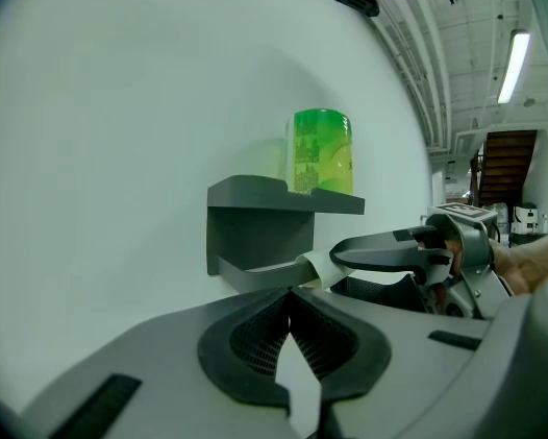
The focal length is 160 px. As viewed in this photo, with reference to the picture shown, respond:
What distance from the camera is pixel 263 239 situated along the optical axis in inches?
8.32

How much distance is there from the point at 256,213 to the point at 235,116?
0.422 ft

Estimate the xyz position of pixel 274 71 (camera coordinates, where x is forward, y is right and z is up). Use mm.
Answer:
(194, -5, 240)

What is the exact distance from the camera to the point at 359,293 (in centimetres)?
15.0

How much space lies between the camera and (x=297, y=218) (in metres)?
0.242

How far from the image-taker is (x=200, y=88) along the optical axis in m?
0.147

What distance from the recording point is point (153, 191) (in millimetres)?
139

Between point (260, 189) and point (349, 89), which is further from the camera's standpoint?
point (349, 89)

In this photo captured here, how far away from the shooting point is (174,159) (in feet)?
0.481

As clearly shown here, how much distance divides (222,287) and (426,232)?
0.769 ft

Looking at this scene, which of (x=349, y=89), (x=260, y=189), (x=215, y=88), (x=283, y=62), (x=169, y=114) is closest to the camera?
(x=260, y=189)

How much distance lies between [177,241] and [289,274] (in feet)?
0.390

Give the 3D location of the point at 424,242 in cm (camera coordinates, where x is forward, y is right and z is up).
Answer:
(11.8, 15.0, -2.7)

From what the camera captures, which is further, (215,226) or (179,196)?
(215,226)

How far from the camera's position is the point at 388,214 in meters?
0.463

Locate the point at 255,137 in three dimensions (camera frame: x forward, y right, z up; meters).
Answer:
(0.194, -0.026, 0.109)

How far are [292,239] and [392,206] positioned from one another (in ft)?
1.593

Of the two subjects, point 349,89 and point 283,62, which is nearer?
point 283,62

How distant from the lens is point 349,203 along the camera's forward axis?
0.156m

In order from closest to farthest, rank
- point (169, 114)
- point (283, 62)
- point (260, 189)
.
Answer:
point (260, 189), point (169, 114), point (283, 62)

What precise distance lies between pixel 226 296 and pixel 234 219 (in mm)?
98

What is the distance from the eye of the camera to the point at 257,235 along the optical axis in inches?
8.13

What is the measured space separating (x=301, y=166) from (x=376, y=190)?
0.363 metres
